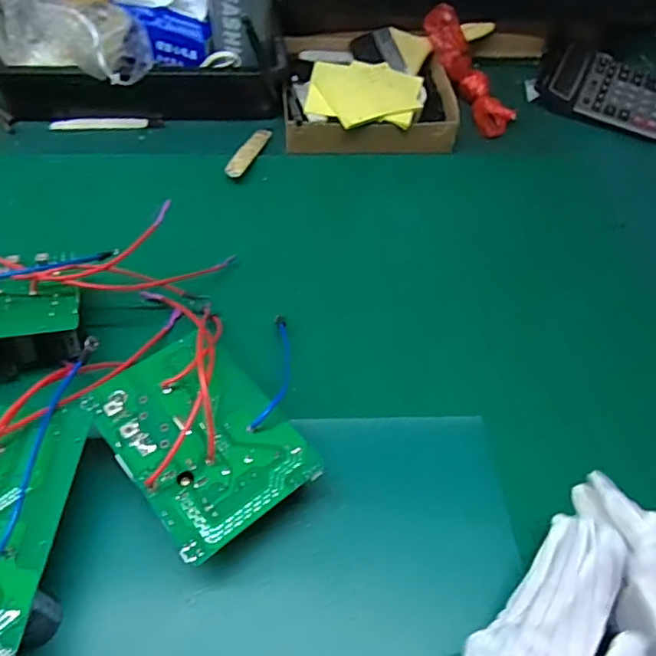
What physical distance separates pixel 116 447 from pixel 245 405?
95 mm

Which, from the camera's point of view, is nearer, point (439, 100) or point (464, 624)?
point (464, 624)

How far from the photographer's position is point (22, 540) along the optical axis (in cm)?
35.9

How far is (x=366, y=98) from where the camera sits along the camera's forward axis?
0.704 metres

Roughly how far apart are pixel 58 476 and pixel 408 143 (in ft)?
1.815

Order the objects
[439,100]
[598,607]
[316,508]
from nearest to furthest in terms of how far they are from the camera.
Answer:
[598,607]
[316,508]
[439,100]

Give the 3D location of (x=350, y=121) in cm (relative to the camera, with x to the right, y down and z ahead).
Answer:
(2.7, -24.9, 68.8)

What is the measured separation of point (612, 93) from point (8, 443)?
2.855 ft

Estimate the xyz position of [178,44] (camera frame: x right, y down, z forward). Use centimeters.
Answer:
(-18.8, -35.5, 71.5)

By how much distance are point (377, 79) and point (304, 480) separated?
560 millimetres

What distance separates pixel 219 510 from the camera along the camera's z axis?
0.381 m

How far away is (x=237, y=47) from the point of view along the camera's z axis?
2.313 feet

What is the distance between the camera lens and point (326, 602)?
396 millimetres

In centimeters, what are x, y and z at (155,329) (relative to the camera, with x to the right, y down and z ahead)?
(-16.3, 0.1, 54.1)

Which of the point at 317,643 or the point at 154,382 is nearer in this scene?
the point at 317,643

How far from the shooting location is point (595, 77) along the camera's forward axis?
2.741 feet

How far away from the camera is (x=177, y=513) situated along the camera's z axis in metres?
0.378

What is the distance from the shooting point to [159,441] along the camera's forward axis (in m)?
0.411

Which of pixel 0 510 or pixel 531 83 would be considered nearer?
pixel 0 510

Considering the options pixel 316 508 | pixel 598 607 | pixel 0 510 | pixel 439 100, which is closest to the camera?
pixel 598 607

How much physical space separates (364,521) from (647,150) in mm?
654

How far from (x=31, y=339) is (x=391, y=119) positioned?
1.549 feet

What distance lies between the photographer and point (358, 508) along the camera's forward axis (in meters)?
0.431
